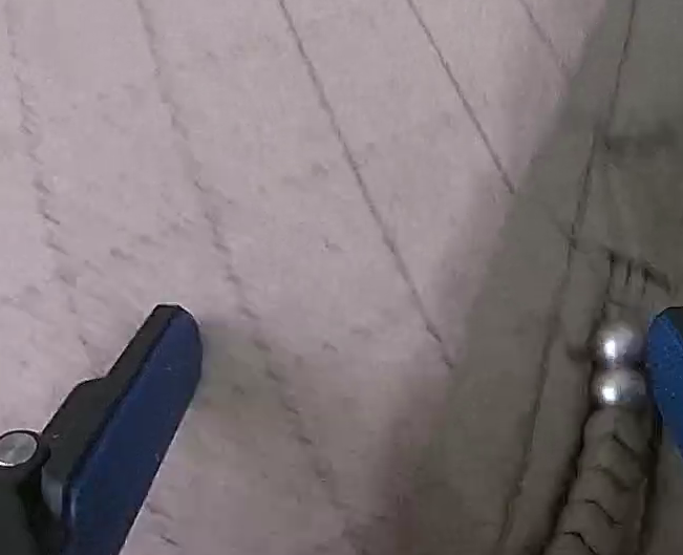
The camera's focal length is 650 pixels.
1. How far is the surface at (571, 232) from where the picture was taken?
Close to 0.134 meters.
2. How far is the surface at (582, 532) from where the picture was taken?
Close to 0.113 meters.
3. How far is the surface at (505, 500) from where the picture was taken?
Close to 0.120 meters.
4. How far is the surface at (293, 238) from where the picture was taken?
Close to 0.134 meters.
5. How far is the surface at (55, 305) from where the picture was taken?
Close to 0.123 meters.
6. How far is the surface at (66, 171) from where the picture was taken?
Close to 0.131 meters.
